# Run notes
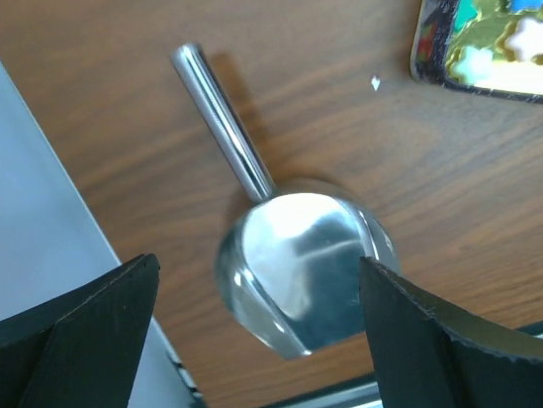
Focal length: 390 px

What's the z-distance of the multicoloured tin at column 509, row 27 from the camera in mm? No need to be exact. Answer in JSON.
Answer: {"estimate_mm": 213}
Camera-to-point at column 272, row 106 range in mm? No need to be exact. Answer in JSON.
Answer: {"estimate_mm": 251}
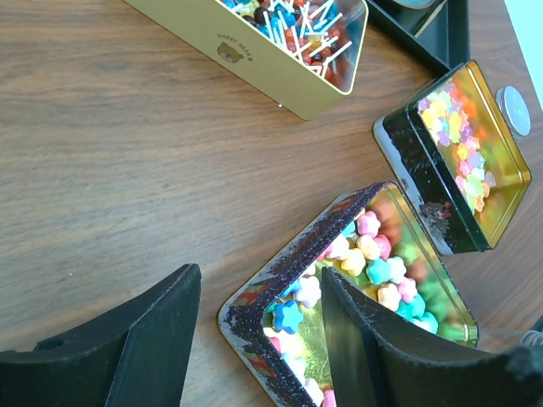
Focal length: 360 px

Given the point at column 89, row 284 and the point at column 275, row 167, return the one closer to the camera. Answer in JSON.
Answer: {"estimate": "point at column 89, row 284"}
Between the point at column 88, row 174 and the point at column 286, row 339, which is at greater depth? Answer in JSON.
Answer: {"estimate": "point at column 286, row 339"}
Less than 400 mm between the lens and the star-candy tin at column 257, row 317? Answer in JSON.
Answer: {"estimate": true}
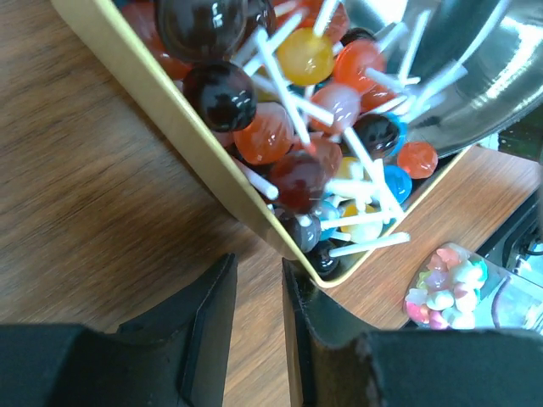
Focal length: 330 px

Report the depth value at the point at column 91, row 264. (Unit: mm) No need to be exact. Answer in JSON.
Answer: {"estimate_mm": 114}
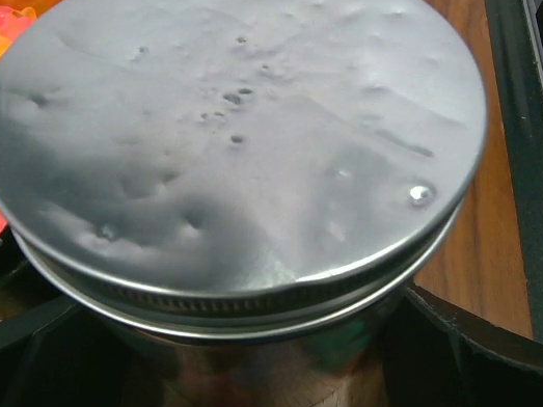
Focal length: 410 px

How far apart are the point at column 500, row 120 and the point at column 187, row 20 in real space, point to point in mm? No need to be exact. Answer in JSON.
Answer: {"estimate_mm": 182}
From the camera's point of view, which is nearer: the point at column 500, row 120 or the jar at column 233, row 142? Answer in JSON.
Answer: {"estimate": "jar at column 233, row 142"}
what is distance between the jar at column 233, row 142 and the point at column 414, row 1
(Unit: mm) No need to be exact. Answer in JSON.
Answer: {"estimate_mm": 50}
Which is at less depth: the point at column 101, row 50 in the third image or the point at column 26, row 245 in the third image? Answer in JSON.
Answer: {"estimate": "point at column 101, row 50 in the third image"}
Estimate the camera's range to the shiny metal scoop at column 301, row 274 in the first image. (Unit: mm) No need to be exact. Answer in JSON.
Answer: {"estimate_mm": 249}
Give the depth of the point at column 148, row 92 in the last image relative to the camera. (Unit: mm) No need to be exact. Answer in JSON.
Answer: {"estimate_mm": 67}
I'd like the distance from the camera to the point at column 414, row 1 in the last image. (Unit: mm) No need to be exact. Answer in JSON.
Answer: {"estimate_mm": 80}
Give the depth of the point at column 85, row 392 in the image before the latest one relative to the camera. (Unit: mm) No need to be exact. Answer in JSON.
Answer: {"estimate_mm": 35}
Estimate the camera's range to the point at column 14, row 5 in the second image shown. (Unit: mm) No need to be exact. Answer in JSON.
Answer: {"estimate_mm": 220}
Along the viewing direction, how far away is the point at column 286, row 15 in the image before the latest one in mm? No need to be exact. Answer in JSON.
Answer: {"estimate_mm": 93}
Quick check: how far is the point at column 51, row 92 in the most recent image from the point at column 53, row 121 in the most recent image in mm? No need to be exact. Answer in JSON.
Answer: {"estimate_mm": 7}
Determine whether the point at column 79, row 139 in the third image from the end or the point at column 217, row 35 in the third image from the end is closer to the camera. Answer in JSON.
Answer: {"estimate": "point at column 79, row 139 in the third image from the end"}
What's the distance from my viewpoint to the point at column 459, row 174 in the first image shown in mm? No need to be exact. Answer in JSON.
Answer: {"estimate_mm": 258}
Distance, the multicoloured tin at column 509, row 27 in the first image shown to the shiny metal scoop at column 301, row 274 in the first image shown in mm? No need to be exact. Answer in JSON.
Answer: {"estimate_mm": 190}
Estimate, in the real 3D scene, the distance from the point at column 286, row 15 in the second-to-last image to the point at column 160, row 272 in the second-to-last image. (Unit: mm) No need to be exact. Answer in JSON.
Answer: {"estimate_mm": 102}
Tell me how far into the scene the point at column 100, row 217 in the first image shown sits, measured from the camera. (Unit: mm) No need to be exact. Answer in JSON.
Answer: {"estimate_mm": 287}
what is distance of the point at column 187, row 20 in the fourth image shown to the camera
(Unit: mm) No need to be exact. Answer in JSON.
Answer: {"estimate_mm": 78}
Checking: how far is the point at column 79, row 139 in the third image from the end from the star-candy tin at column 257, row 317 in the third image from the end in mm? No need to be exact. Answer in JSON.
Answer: {"estimate_mm": 151}
